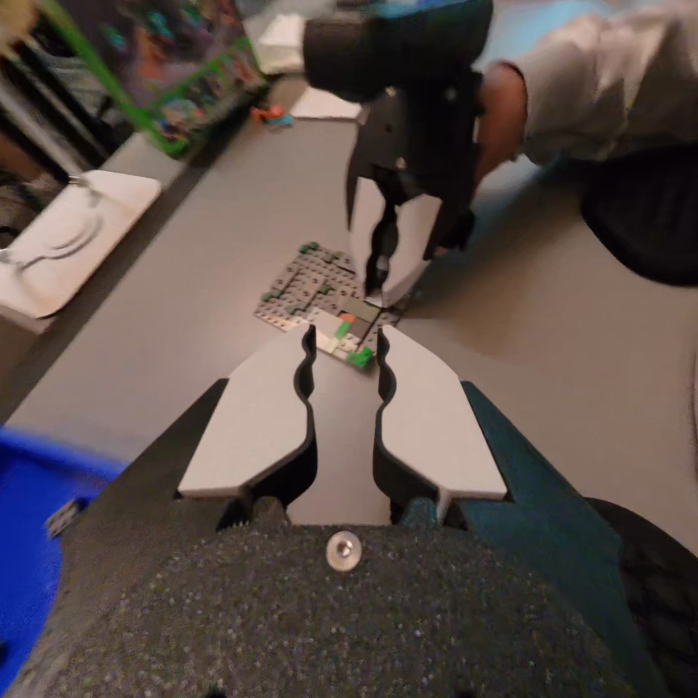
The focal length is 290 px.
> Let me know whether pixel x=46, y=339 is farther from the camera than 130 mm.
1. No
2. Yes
2.
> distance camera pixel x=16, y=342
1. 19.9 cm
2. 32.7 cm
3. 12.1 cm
2.
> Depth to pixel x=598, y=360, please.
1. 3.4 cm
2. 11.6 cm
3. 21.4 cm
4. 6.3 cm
3.
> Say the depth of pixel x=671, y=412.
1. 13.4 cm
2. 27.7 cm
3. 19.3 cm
3.
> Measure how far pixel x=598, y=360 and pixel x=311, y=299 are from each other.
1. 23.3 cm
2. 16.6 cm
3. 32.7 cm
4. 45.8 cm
1.
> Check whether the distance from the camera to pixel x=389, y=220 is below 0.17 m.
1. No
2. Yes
1.
